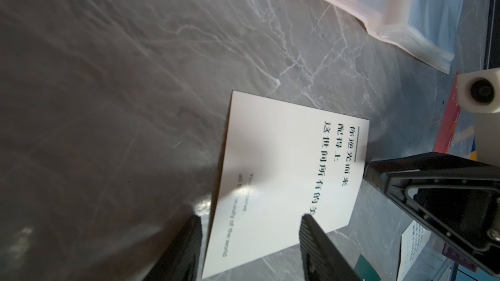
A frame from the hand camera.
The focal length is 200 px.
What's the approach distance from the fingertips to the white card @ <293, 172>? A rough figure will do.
Approximately 39 mm
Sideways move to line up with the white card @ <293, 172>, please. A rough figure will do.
27 mm to the right
